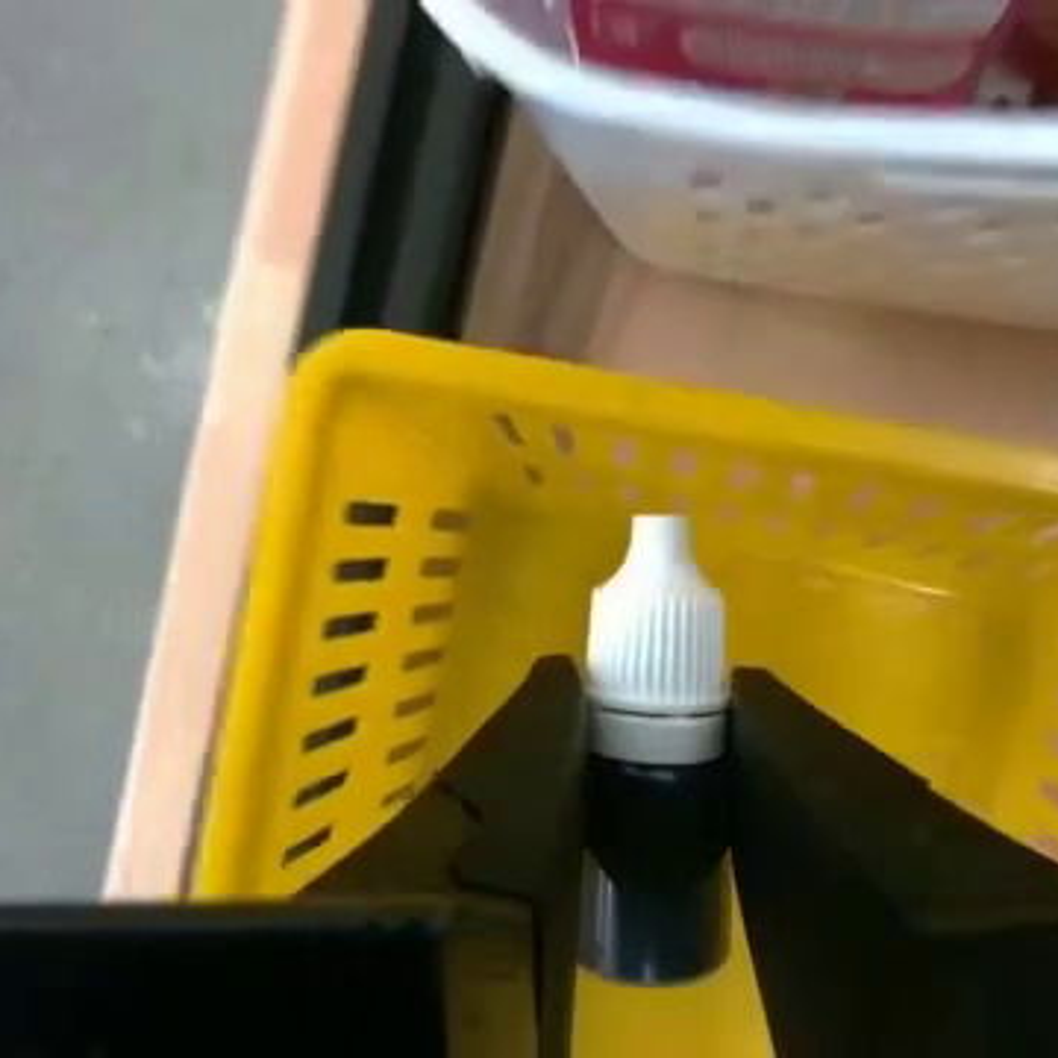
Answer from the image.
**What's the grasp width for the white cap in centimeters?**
1.4

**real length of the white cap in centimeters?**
2.6

